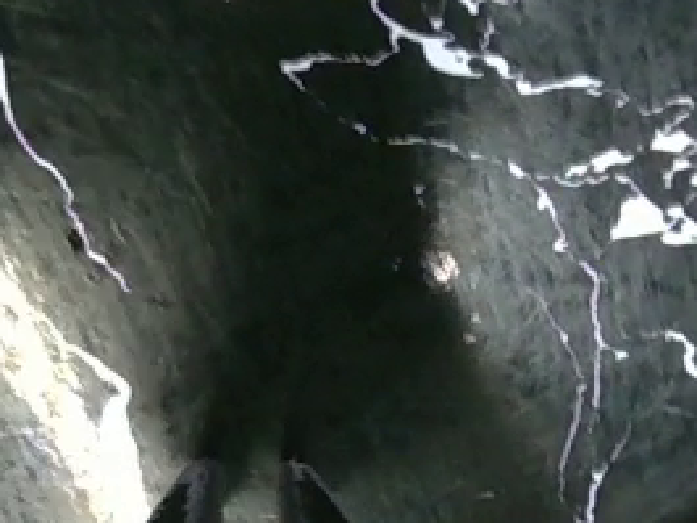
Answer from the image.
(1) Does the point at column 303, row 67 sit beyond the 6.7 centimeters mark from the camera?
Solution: Yes
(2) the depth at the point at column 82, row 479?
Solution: 14.8 centimeters
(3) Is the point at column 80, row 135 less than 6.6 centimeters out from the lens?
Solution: No
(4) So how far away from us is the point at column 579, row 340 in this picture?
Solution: 14.5 centimeters
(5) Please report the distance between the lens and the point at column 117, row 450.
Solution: 14.6 centimeters
